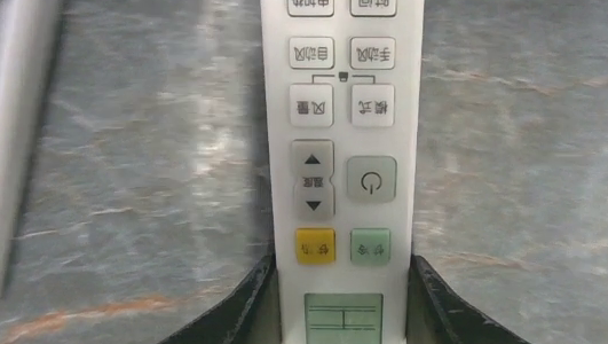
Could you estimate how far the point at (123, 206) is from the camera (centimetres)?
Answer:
Estimated at 14.7 centimetres.
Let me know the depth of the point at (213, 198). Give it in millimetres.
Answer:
The camera is 145 millimetres from the point at (213, 198).
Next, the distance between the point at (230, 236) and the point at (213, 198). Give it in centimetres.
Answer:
Approximately 1.3 centimetres.
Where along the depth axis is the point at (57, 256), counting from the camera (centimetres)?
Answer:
Estimated at 15.3 centimetres.
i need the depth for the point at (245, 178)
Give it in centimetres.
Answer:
The depth is 14.3 centimetres.
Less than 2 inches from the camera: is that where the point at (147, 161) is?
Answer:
No
